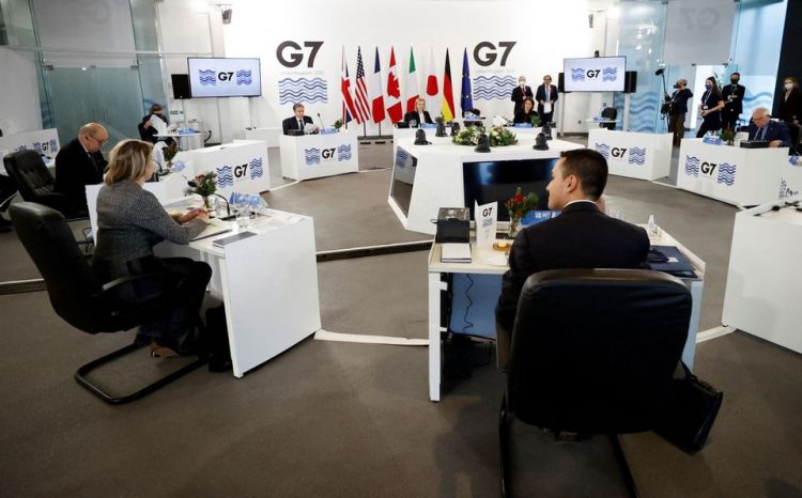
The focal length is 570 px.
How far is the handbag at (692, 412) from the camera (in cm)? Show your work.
Opposite edges: (702, 380), (675, 446)
Physical size across the view ≈ 25.3 cm
Size in pixels = sqrt((702 - 675)^2 + (446 - 380)^2) = 71 px
Depth = focal length * physical size / size in pixels = 570 * 25.3 / 71 = 203.1 cm
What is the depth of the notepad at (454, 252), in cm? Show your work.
Opposite edges: (440, 253), (471, 253)
Physical size across the view ≈ 15.3 cm
Size in pixels = 471 - 440 = 31 px
Depth = focal length * physical size / size in pixels = 570 * 15.3 / 31 = 281.3 cm
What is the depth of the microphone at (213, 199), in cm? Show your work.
Opposite edges: (197, 175), (225, 219)
Physical size across the view ≈ 32.8 cm
Size in pixels = sqrt((225 - 197)^2 + (219 - 175)^2) = 52 px
Depth = focal length * physical size / size in pixels = 570 * 32.8 / 52 = 359.5 cm
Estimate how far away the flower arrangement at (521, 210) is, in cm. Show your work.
Opposite edges: (538, 196), (508, 235)
Physical size across the view ≈ 25.8 cm
Size in pixels = sqrt((538 - 508)^2 + (235 - 196)^2) = 49 px
Depth = focal length * physical size / size in pixels = 570 * 25.8 / 49 = 300.1 cm
